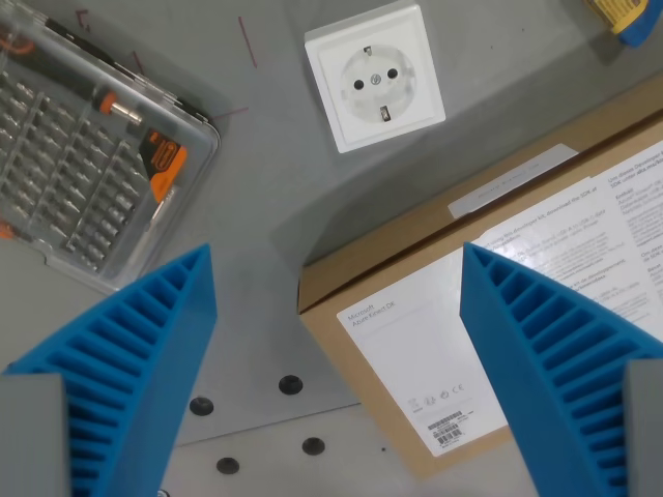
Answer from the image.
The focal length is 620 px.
- straight-line distance the surface at (80, 438) to the surface at (255, 261): 33.1cm
- the surface at (472, 443) depth value: 41.2cm
- the surface at (80, 438) camera range: 9.6cm
- viewer distance to the surface at (295, 293): 43.6cm
- viewer distance to the surface at (551, 101): 38.2cm
- the surface at (425, 168) ↔ the surface at (247, 72) distance: 12.4cm
- distance between the surface at (295, 293) and the surface at (472, 443): 15.4cm
